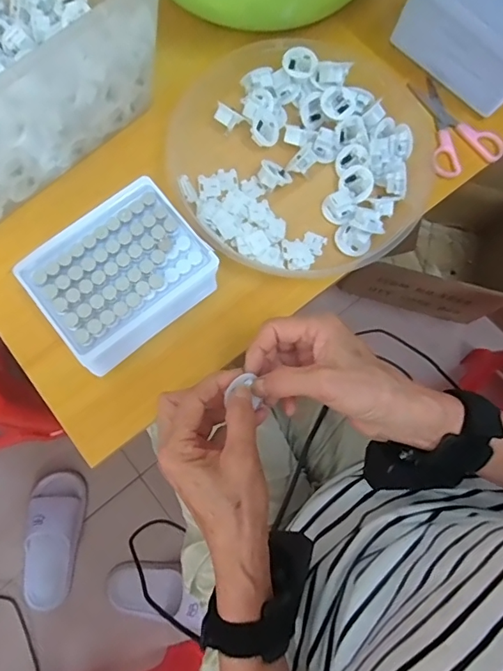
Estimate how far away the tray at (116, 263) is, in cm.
38.6
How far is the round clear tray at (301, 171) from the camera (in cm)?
43.4
